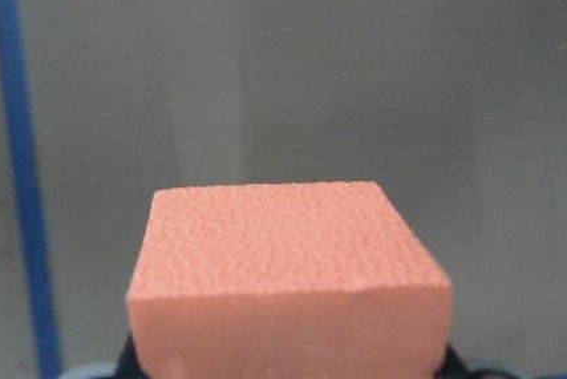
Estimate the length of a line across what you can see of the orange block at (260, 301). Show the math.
Real span ≈ 6.4 cm
Endpoints: (128, 301), (450, 301)
Span in pixels = 450 - 128 = 322 px
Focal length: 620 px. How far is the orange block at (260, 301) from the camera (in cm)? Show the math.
Distance from the camera = focal length * real span / span in pixels = 620 * 6.4 / 322 = 12.3 cm
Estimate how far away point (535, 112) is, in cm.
22.7
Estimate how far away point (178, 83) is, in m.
0.228
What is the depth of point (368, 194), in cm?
16.3
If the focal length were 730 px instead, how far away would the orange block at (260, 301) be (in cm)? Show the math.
Distance from the camera = focal length * real span / span in pixels = 730 * 6.4 / 322 = 14.5 cm
